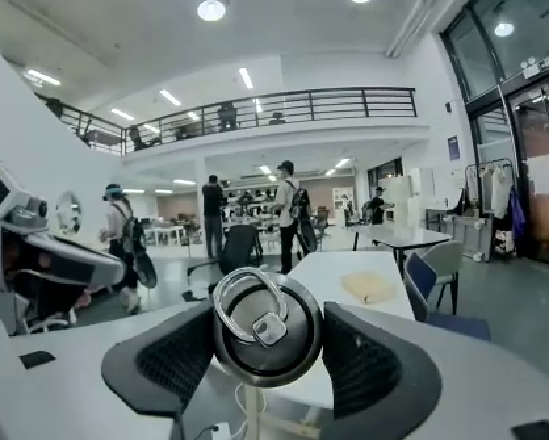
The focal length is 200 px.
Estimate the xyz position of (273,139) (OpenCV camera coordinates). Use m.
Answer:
(-0.006, -1.819, 4.290)

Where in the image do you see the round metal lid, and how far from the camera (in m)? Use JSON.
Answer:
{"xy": [265, 326], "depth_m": 0.082}

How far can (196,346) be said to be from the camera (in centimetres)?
7.6

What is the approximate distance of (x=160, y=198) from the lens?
17.160 ft

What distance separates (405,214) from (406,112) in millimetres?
2478

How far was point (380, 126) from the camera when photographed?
3.933 m

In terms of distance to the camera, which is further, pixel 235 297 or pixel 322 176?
pixel 322 176

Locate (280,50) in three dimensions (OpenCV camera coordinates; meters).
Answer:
(0.167, -3.845, 3.637)

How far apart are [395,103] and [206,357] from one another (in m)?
5.558

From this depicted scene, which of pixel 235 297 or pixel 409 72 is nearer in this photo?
pixel 235 297

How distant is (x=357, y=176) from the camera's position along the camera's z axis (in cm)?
523.2

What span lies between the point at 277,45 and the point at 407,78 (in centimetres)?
330.3

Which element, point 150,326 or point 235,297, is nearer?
point 150,326

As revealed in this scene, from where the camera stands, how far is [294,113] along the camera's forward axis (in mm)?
4167

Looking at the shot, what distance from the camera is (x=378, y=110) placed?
13.013ft

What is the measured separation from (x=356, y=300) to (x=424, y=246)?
118.3 centimetres

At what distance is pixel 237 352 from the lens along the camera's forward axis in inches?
3.30

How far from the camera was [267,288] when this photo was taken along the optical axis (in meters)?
0.093
